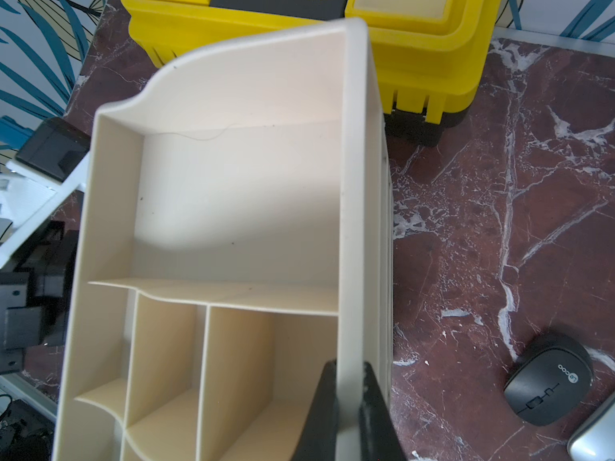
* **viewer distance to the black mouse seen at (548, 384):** 28.7 cm
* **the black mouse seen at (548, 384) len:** 10.0 cm
